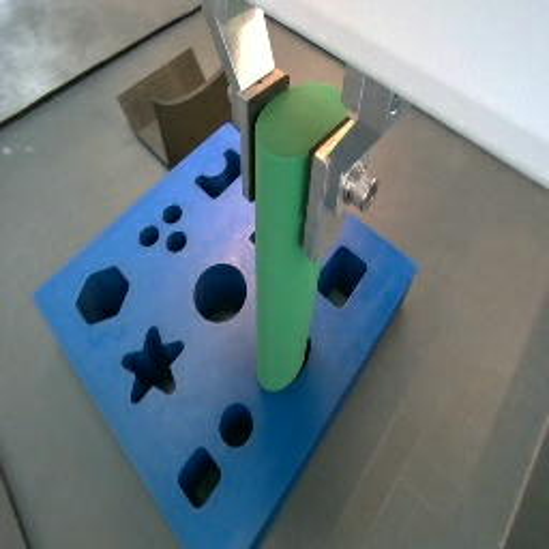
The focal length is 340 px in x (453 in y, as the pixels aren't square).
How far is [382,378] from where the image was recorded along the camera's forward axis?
11.39 inches

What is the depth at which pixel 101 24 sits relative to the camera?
503 millimetres

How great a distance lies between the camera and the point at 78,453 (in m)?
0.27

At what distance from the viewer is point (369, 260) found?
28.2 cm

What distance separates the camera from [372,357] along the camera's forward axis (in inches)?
11.73

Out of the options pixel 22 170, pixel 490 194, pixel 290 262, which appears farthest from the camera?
pixel 22 170

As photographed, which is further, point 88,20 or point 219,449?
point 88,20

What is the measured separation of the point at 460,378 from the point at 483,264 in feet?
0.35

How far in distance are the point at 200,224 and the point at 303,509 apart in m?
0.20

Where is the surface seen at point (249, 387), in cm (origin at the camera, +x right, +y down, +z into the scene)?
(-1.3, 5.8, 23.7)

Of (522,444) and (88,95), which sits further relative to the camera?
(88,95)

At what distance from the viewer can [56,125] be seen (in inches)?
18.00

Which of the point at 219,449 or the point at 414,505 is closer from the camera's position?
the point at 219,449

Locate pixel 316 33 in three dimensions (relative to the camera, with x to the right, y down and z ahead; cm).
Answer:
(1.2, -4.5, 8.3)

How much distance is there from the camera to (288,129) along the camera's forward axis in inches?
4.96

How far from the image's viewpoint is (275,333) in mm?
189

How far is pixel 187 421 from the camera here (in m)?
0.23

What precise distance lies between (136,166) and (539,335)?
1.473ft

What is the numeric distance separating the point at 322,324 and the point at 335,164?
154mm

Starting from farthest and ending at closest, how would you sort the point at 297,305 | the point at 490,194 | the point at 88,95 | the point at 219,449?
the point at 88,95
the point at 490,194
the point at 219,449
the point at 297,305

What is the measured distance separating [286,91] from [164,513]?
191 millimetres

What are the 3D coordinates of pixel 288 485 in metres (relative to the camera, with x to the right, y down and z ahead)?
(0.013, 0.100, 0.213)

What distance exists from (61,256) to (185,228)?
157 mm
